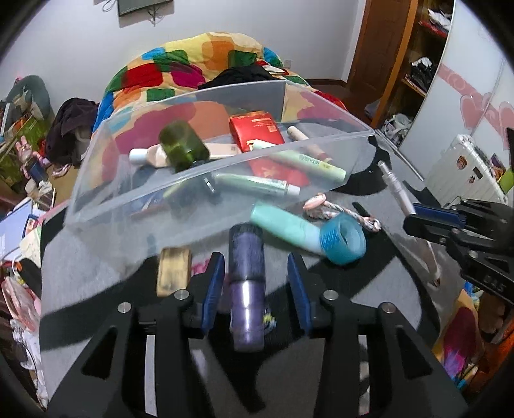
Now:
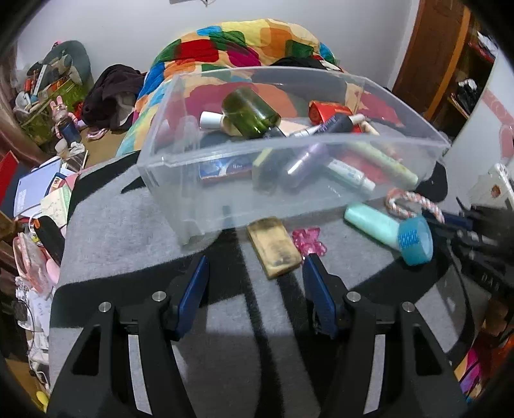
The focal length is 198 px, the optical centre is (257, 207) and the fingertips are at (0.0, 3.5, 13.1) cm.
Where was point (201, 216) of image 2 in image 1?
[131, 247]
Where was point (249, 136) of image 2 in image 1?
[177, 164]
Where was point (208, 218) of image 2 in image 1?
[137, 249]
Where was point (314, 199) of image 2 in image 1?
[233, 215]
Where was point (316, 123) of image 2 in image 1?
[236, 140]
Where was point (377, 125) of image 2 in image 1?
[307, 126]
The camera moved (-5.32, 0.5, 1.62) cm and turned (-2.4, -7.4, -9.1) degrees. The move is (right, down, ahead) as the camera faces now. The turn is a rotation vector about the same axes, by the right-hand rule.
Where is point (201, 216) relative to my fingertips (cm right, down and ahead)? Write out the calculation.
Match in image 1: (131, 247)
Lens distortion: too large to triangulate
Depth ≈ 12.0 cm
Right of the camera = (x − centre x) × depth ÷ focal length = (201 − 257) × 12.0 ÷ 198 = -3.4 cm
Down from the camera = (y − centre y) × depth ÷ focal length = (216 − 207) × 12.0 ÷ 198 = 0.5 cm
Offset = (right, down, depth) − fingertips = (-3.4, 0.5, 12.0) − (0.0, 3.5, 13.1) = (-3.4, -3.0, -1.1) cm
Would closing now pinch that exact spot? no
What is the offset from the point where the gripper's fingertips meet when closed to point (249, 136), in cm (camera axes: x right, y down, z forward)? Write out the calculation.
Match in image 1: (177, 164)
Lens distortion: too large to triangulate
Depth ≈ 18.2 cm
Right of the camera ≈ -0.7 cm
Down from the camera ≈ -6.8 cm
Offset = (right, down, depth) − fingertips = (-0.7, -6.8, 18.2) − (0.0, 3.5, 13.1) = (-0.7, -10.3, 5.1) cm
Would closing now pinch that exact spot? no
